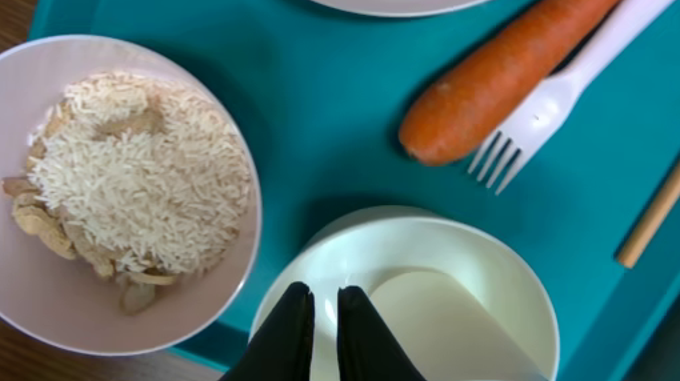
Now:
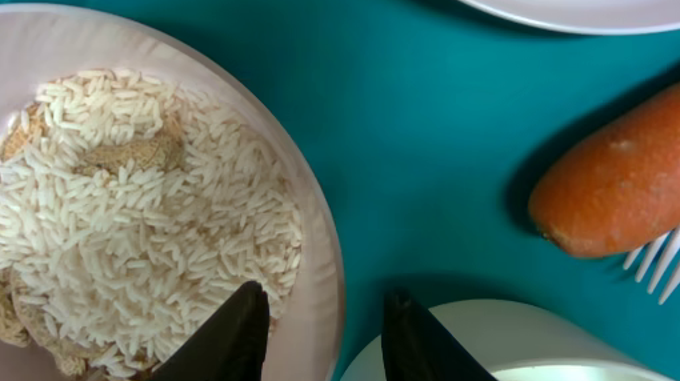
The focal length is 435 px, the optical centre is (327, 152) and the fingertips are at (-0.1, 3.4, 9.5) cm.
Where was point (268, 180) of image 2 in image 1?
[222, 136]
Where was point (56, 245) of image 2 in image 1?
[87, 187]
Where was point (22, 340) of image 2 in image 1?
[71, 253]
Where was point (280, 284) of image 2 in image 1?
[238, 205]
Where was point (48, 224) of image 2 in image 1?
[81, 174]
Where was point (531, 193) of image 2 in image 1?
[399, 127]
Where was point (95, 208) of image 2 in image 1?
[109, 161]
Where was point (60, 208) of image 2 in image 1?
[87, 163]
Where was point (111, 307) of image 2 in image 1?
[126, 222]
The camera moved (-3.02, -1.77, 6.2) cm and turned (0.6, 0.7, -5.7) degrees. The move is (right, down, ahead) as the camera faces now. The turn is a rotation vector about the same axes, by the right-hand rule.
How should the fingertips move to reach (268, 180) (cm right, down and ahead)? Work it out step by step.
Same point in image 1: (222, 136)
Lens distortion: small
Corrected for the turn = (222, 136) rotated by (-0.6, -0.7, 5.7) degrees = (218, 130)
Shift in x = 218 - 268 = -50 px
Pixels from centre = 218 - 327 = -109 px
Depth = (focal length * move right - pixels from centre * move ahead) / shift = (435 * (-3.02) - (-109) * 6.2) / (-50) = (-1313.7 - (-675.8)) / (-50) = -637.9 / (-50) = 12.8 cm
Right of the camera = (x - centre x) * depth / focal length = (268 - 327) * 12.8 / 435 = -1.7 cm
Down from the camera = (y - centre y) * depth / focal length = (180 - 152) * 12.8 / 435 = 0.8 cm
From the fingertips = (right, down, depth) - fingertips = (-1.7, 0.8, 12.8) - (-0.1, 3.4, 9.5) = (-1.6, -2.6, 3.3) cm
Between the fingers? no
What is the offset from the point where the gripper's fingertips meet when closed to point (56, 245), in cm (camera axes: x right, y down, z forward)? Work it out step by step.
Same point in image 1: (87, 187)
Lens distortion: small
Corrected for the turn = (87, 187) rotated by (-0.6, -0.7, 5.7) degrees = (77, 167)
Shift in y = 167 - 245 = -78 px
Pixels from centre = 167 - 152 = 15 px
Depth = (focal length * move down - pixels from centre * move ahead) / shift = (435 * (-1.77) - 15 * 6.2) / (-78) = (-769.95 - 93) / (-78) = -862.95 / (-78) = 11.1 cm
Right of the camera = (x - centre x) * depth / focal length = (56 - 327) * 11.1 / 435 = -6.9 cm
Down from the camera = (y - centre y) * depth / focal length = (245 - 152) * 11.1 / 435 = 2.4 cm
From the fingertips = (right, down, depth) - fingertips = (-6.9, 2.4, 11.1) - (-0.1, 3.4, 9.5) = (-6.8, -1.0, 1.6) cm
Between the fingers? no
